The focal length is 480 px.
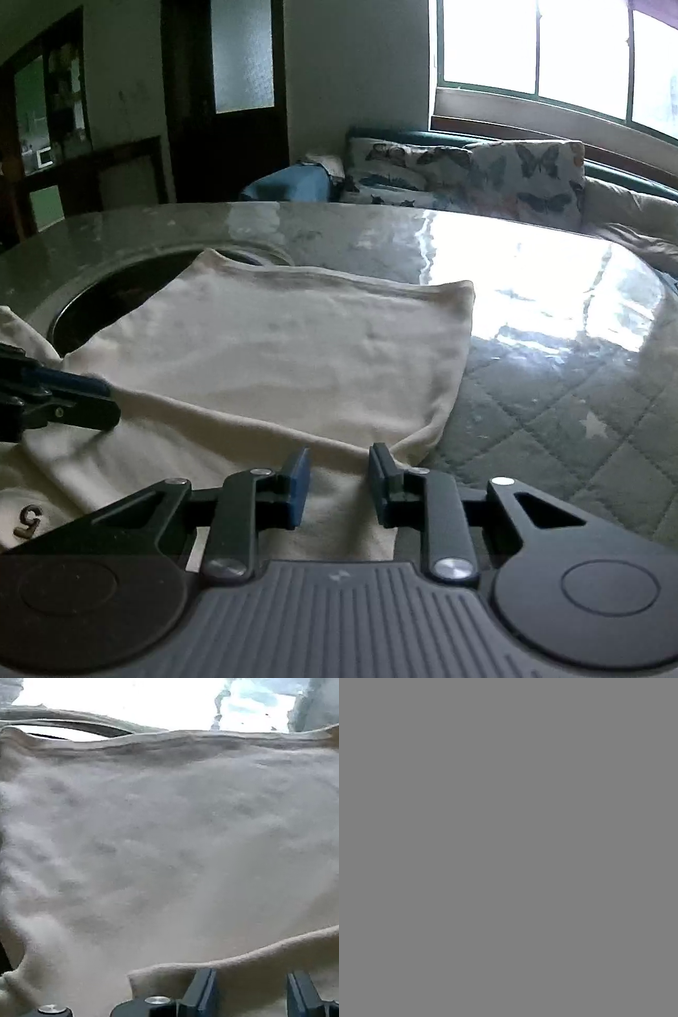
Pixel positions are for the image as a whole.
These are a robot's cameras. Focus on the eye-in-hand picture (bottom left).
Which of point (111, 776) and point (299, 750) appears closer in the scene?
point (111, 776)

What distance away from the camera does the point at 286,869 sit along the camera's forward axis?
0.785 ft

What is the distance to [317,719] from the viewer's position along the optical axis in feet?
1.385

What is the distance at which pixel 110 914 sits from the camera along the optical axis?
20.8cm

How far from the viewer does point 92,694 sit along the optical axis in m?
0.418

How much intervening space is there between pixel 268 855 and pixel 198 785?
75mm

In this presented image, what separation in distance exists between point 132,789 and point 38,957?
0.469 ft

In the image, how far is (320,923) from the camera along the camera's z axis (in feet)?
0.685

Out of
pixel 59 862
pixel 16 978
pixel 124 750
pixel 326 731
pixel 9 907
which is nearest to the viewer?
pixel 16 978

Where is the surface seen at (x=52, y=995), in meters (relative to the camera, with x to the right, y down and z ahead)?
(-0.043, 0.052, 0.164)

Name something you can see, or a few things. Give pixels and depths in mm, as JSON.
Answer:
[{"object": "cream-coloured knit garment", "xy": [223, 823], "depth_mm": 268}]

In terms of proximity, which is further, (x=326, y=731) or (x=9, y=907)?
(x=326, y=731)

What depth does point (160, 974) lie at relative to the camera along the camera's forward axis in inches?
6.33

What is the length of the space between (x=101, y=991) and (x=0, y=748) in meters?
0.190

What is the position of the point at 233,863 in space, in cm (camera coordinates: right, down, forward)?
(3.2, 0.8, 24.1)

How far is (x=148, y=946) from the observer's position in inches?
7.75

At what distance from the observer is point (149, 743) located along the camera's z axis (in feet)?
1.102

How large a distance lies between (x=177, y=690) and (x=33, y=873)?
0.284 m
